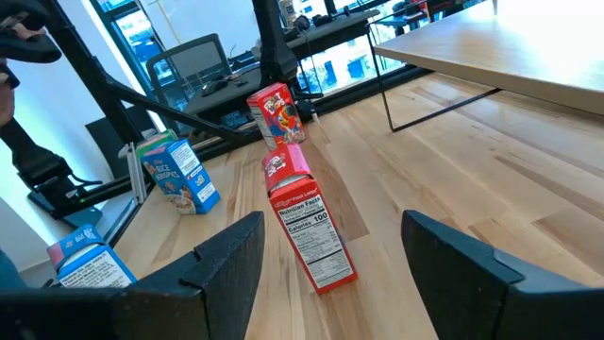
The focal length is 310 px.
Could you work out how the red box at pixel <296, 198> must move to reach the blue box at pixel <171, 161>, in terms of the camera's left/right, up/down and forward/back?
Left by 20.1cm, up by 3.5cm, forward by 23.2cm.
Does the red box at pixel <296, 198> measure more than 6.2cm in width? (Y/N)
N.
